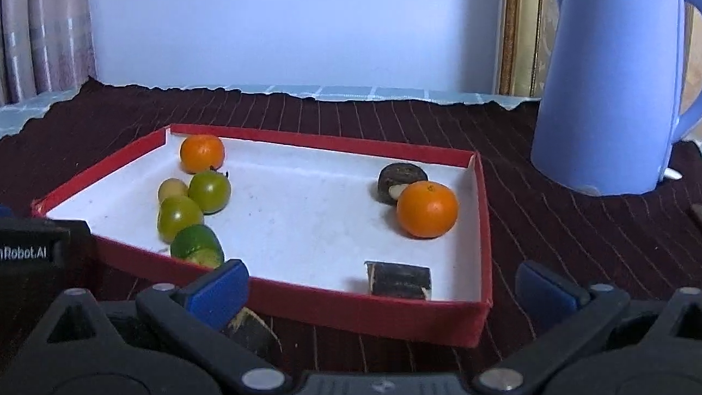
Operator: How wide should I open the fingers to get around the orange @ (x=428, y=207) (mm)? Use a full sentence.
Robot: The width across the orange @ (x=428, y=207) works out to 42 mm.
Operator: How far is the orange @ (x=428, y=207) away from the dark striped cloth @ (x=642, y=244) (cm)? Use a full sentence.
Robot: The straight-line distance between the orange @ (x=428, y=207) and the dark striped cloth @ (x=642, y=244) is 17.8 cm.
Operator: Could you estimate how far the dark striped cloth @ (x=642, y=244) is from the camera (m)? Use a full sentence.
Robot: The dark striped cloth @ (x=642, y=244) has a depth from the camera of 0.268 m.
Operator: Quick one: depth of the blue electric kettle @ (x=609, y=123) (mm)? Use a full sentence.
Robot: Along the camera's viewing axis, the blue electric kettle @ (x=609, y=123) is 328 mm out.
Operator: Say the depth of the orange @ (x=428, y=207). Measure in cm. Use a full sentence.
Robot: Relative to the camera, the orange @ (x=428, y=207) sits at a depth of 26.4 cm.
